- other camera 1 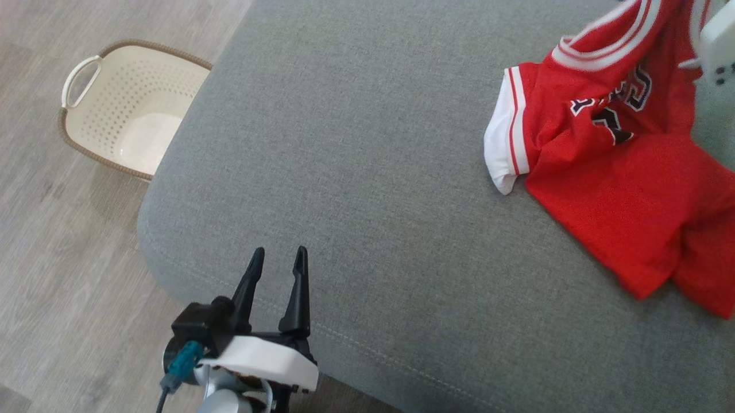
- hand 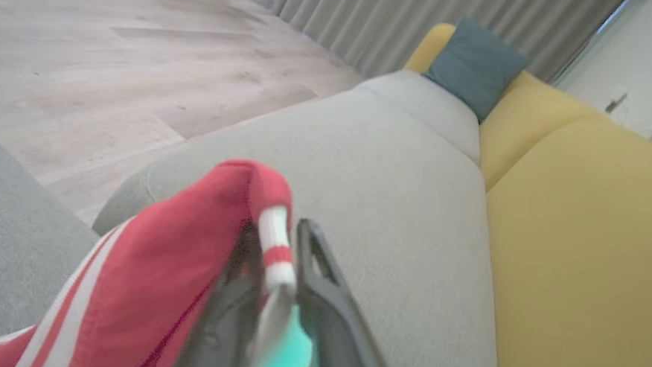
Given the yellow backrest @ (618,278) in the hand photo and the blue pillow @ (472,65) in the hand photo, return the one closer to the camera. The yellow backrest.
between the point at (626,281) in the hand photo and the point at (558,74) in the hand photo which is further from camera The point at (558,74) in the hand photo.
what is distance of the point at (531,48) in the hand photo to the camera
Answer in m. Around 3.077 m.
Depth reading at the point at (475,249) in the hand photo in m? Around 0.754 m.
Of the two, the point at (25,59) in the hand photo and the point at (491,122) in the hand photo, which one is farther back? The point at (491,122) in the hand photo.
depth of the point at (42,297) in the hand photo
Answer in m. Around 0.228 m.
